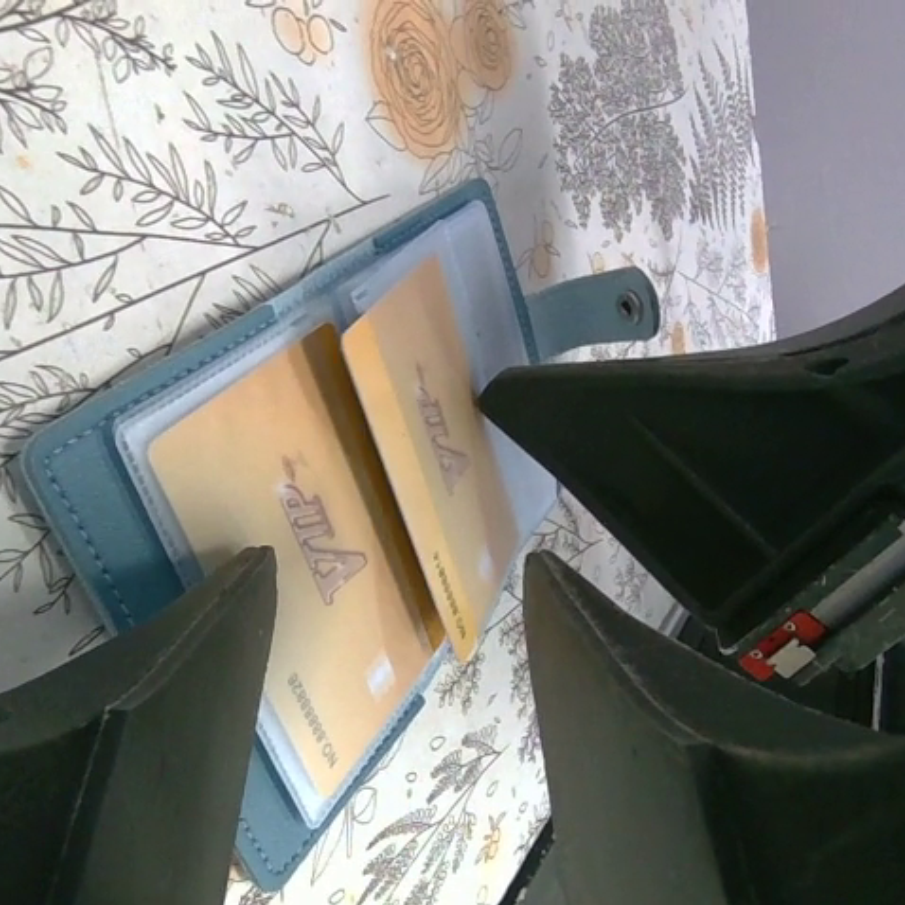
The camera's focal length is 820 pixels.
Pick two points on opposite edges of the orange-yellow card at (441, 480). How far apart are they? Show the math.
Physical span ≈ 8.7 cm
Edges: (387, 292), (484, 625)
Span in pixels = √((484 - 387)² + (625 - 292)²) = 347 px
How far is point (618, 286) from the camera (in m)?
0.232
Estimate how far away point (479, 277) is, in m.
0.219
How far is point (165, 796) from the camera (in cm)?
8.9
